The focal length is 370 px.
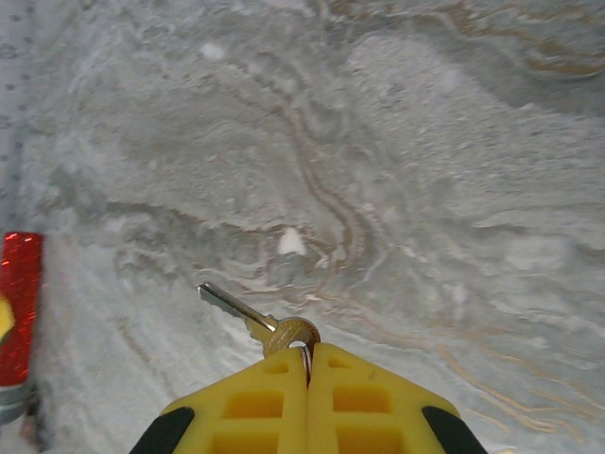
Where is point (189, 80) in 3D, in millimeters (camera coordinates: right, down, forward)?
(-98, -126, 315)

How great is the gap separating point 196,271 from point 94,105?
0.271 m

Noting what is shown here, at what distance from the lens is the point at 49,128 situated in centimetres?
50.0

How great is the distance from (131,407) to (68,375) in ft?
0.444

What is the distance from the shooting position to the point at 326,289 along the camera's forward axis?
0.218 meters

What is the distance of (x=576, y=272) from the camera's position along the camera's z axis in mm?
148

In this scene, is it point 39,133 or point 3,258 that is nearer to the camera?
point 3,258

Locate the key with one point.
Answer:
(248, 317)

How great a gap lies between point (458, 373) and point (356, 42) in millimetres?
189

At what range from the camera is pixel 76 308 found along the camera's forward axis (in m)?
0.411

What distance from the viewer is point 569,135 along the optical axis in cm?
15.3

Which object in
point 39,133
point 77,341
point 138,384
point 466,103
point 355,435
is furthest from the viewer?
point 39,133

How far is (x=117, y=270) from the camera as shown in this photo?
362mm

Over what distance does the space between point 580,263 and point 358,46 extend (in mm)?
161

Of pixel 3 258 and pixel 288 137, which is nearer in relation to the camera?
pixel 288 137

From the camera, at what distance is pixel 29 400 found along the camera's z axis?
0.450m

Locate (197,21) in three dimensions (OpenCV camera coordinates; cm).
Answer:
(-9.2, -17.8, 31.6)

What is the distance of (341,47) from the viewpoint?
22.5 centimetres
